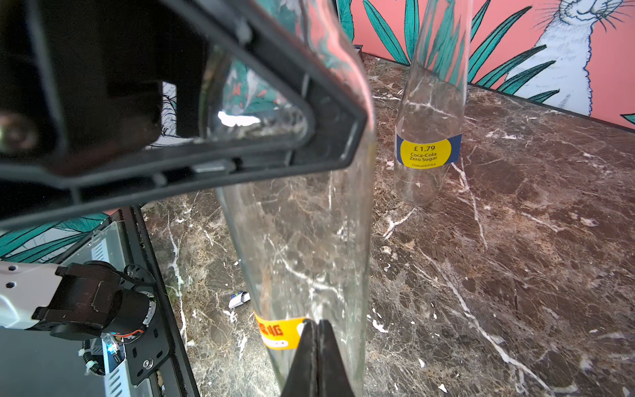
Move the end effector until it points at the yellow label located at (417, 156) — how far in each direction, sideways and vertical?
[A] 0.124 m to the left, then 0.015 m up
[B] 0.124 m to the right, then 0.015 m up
B
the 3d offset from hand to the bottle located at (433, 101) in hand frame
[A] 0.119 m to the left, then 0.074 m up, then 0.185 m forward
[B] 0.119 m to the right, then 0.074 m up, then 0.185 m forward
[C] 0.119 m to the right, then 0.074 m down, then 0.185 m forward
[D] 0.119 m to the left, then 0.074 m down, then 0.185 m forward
B
